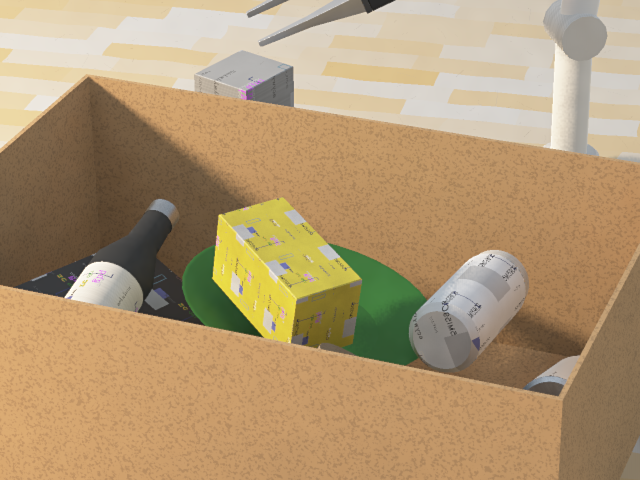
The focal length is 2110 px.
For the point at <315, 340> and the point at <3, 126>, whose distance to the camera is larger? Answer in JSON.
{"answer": "point at <3, 126>"}

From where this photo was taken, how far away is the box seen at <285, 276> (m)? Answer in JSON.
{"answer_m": 1.76}

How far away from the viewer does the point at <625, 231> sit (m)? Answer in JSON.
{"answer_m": 1.94}

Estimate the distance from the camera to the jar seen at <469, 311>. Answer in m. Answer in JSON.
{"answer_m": 1.80}

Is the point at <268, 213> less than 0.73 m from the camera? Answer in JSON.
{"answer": false}

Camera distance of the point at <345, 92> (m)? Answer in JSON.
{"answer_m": 2.56}

